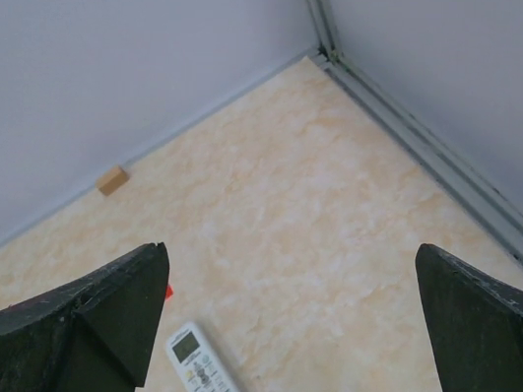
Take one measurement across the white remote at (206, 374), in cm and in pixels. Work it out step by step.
True span ≈ 5.1 cm
Edge pixels: (185, 386), (223, 365)
Span in the image = √((223 - 185)² + (386 - 365)²) = 43 px
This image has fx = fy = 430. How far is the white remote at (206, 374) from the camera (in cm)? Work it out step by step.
Distance from the camera = focal length · true span / span in the image = 430 · 5.1 / 43 = 51.0 cm
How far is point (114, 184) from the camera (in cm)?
73.4
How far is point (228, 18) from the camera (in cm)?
70.8
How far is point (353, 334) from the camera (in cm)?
48.4
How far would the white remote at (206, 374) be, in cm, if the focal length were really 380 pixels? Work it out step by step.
Distance from the camera = focal length · true span / span in the image = 380 · 5.1 / 43 = 45.1 cm
